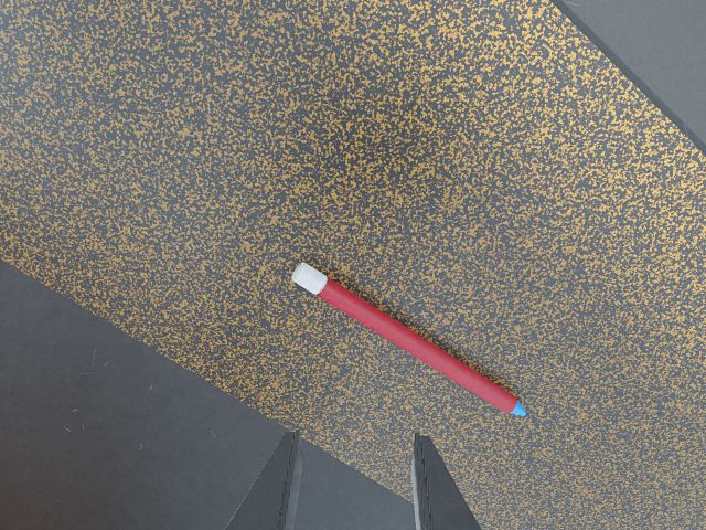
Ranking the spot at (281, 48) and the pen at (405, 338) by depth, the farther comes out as the pen at (405, 338).
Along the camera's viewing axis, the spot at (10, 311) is 24.5 cm out.
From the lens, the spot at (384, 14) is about 18.0 cm away.
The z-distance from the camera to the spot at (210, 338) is 24.4 cm.
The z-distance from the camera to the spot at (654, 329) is 23.2 cm.
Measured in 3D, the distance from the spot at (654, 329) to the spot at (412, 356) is 10.7 cm.
